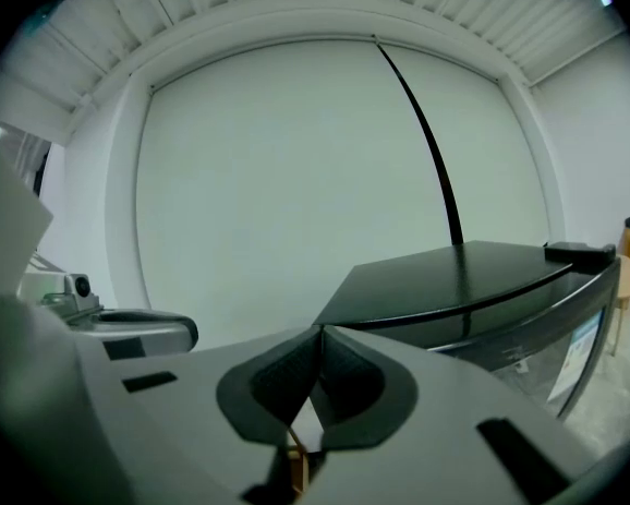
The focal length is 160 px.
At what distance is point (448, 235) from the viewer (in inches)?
30.19

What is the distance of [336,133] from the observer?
2.332 feet

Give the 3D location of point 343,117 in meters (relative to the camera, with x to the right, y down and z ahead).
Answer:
(0.146, -0.710, 0.706)

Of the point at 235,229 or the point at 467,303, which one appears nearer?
the point at 467,303

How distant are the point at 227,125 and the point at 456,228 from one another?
54.40 inches

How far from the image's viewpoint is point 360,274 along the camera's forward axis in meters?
0.388

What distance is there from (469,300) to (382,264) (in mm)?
309

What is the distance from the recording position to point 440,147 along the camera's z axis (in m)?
0.712

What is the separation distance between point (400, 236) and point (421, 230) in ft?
0.431

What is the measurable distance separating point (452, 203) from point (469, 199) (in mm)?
152

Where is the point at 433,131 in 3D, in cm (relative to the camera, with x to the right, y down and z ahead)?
(70.2, -72.1, 70.6)

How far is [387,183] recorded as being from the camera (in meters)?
0.736

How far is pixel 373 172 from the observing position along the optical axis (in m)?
0.730

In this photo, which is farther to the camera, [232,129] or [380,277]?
[232,129]

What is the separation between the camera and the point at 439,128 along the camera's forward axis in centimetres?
70.6

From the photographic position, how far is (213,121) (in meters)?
0.680

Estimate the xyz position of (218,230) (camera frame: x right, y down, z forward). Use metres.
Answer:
(-0.455, -0.100, 0.716)

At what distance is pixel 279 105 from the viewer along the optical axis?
2.261 ft

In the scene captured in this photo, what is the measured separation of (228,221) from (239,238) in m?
0.095

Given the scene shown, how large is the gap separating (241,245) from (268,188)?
0.961 feet

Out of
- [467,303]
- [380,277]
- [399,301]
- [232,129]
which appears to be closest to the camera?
[467,303]

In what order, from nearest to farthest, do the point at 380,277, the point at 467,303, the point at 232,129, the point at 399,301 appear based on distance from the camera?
the point at 467,303, the point at 399,301, the point at 380,277, the point at 232,129

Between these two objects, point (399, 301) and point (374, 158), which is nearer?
point (399, 301)
